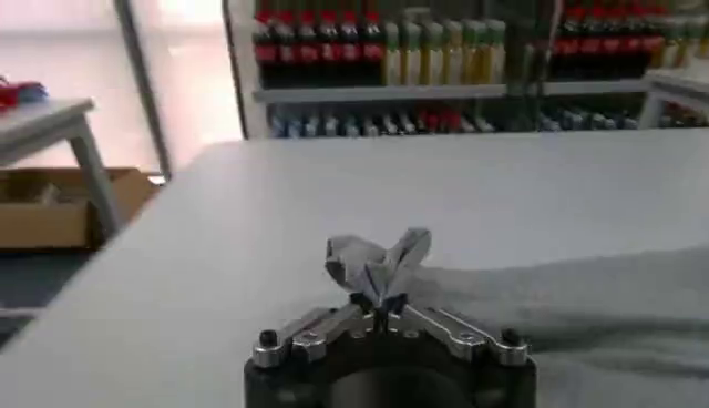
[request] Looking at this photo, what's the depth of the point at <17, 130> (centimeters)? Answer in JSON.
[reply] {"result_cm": 69.0}
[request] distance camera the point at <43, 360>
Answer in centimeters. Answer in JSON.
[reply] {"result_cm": 22.5}
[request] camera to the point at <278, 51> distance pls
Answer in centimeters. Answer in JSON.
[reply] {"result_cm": 121.3}
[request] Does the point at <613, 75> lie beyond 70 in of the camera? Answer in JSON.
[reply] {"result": false}
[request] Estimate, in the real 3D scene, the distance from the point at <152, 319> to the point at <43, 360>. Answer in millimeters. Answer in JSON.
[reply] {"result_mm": 61}
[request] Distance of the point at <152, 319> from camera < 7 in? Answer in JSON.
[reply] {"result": false}
